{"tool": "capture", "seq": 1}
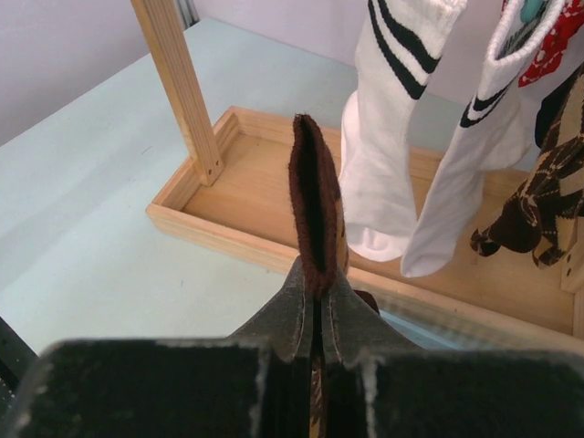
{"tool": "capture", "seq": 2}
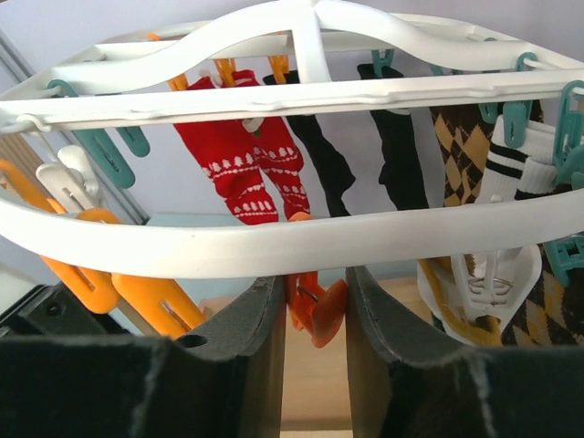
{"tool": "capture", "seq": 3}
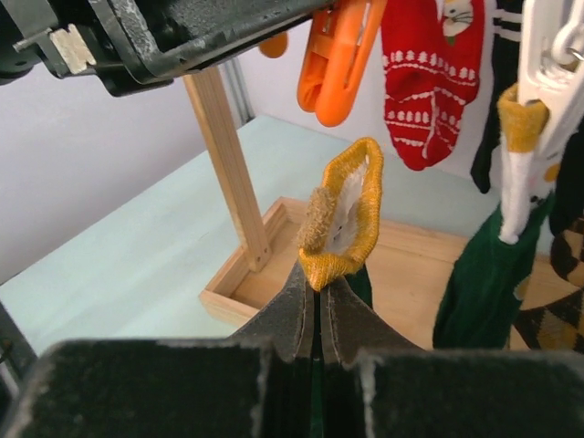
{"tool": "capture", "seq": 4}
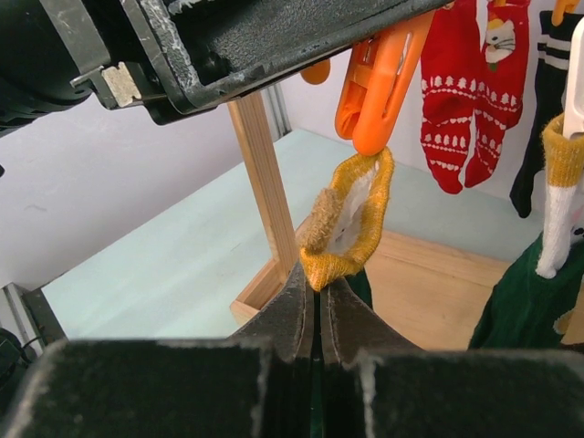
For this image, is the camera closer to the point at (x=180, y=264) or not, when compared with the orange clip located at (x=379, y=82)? Nope.
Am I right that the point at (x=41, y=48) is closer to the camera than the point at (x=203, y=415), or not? Nope.
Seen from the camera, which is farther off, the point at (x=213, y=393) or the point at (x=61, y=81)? point at (x=61, y=81)
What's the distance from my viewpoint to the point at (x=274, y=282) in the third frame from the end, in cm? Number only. 11.3
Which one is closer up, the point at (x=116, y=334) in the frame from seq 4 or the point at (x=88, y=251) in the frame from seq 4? point at (x=116, y=334) in the frame from seq 4
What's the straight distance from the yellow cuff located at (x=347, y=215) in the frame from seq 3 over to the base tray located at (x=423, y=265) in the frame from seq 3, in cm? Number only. 52.2
